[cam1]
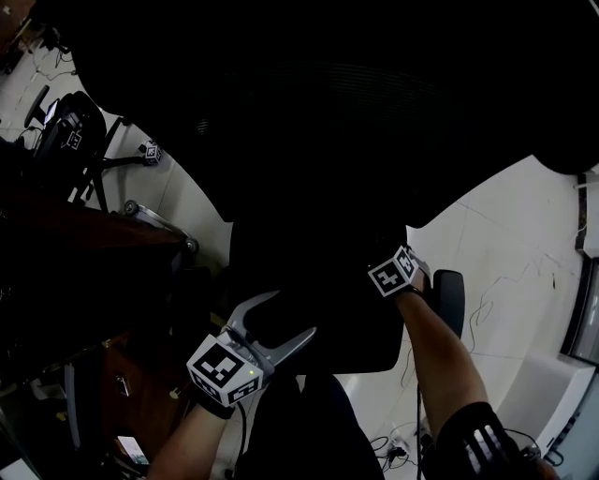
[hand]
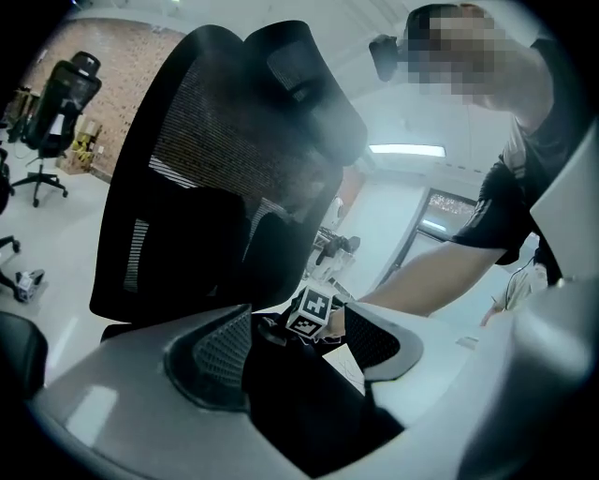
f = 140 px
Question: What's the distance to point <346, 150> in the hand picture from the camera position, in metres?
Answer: ~0.32 m

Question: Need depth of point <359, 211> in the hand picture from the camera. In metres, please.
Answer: ~2.94 m

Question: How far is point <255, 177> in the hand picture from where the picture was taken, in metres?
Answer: ~0.24 m

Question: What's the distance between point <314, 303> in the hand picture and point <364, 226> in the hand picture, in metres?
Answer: ~2.81 m

